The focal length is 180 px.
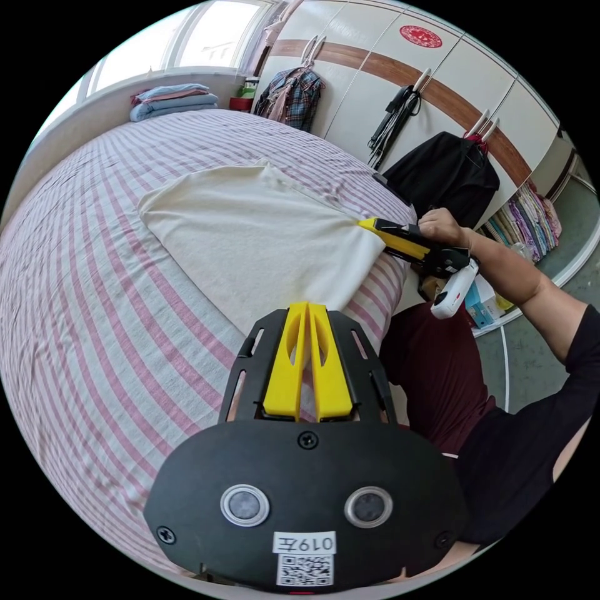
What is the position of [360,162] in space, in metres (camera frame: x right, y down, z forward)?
(0.338, -0.814, 0.796)

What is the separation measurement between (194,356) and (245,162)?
0.589 m

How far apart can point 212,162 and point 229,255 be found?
1.416 ft

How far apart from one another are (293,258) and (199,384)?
23.2 centimetres

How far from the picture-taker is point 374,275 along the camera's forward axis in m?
0.343

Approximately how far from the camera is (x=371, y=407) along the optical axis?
2.38 inches

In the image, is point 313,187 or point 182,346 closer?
point 182,346

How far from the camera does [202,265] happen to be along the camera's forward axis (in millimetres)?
234

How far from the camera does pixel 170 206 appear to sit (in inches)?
9.65

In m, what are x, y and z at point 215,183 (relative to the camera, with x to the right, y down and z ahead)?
(-0.185, -0.257, 0.300)

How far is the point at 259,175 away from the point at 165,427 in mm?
520

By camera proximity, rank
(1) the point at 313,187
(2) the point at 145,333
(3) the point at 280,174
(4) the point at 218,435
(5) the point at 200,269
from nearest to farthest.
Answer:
1. (4) the point at 218,435
2. (2) the point at 145,333
3. (5) the point at 200,269
4. (3) the point at 280,174
5. (1) the point at 313,187

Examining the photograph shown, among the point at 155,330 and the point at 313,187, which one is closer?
the point at 155,330

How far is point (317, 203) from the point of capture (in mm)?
363

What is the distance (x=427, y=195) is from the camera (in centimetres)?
115.4

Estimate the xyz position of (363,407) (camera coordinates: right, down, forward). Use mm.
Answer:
(25, 42, 61)

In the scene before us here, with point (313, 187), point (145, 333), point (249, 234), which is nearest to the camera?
point (145, 333)

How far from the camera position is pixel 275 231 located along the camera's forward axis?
0.990ft

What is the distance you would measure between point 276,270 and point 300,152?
0.699 meters

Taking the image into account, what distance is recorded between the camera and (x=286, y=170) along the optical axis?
48.2 centimetres

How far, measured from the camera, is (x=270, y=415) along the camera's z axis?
0.202ft

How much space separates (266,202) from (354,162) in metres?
0.778

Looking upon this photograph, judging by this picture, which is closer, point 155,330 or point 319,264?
point 155,330
